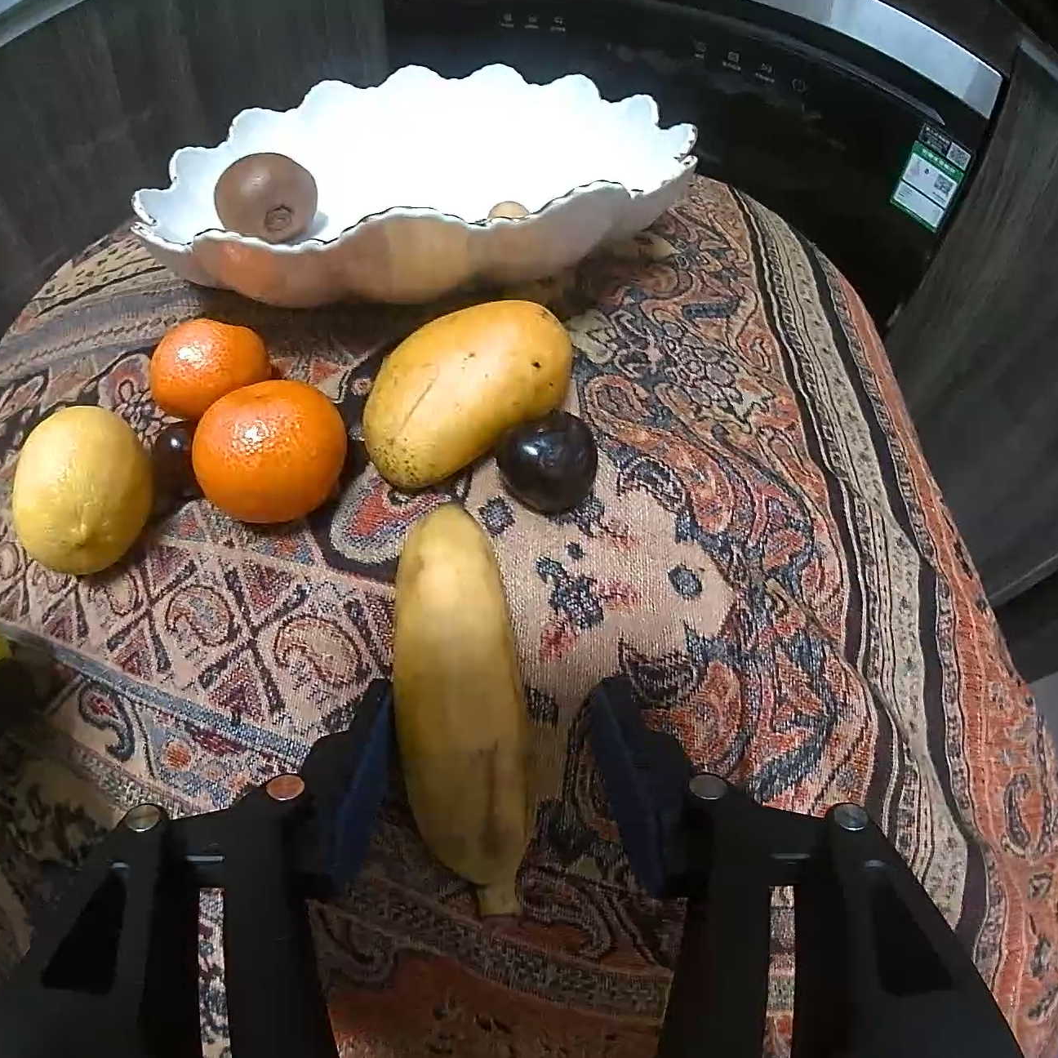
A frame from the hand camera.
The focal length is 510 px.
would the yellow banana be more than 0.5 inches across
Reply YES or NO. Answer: YES.
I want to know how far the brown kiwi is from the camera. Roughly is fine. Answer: Roughly 7 inches.
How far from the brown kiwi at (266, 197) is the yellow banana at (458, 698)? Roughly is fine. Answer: Roughly 10 inches.
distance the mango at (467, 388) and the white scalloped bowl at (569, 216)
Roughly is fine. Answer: Roughly 3 inches.
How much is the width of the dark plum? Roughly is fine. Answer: Roughly 1 inch.
